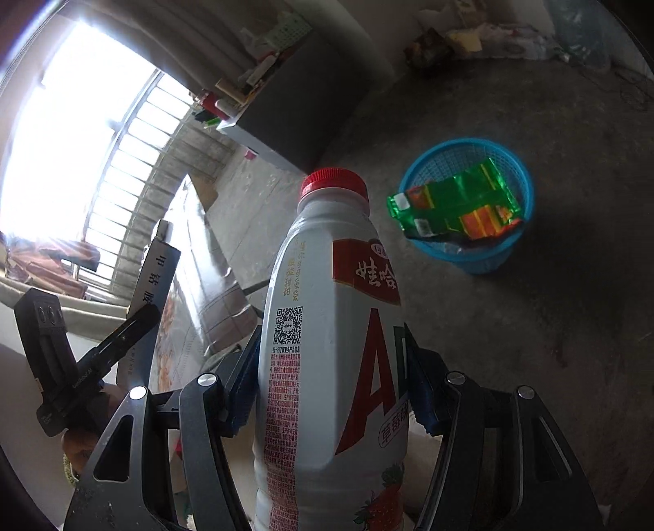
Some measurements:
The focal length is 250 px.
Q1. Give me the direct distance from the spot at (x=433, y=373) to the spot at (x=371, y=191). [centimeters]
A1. 76.8 centimeters

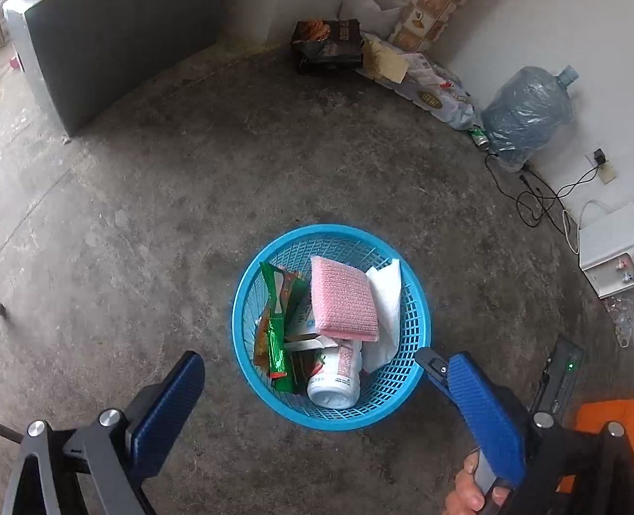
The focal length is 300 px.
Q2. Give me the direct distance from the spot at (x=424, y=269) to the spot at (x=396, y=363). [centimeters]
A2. 33.4 centimeters

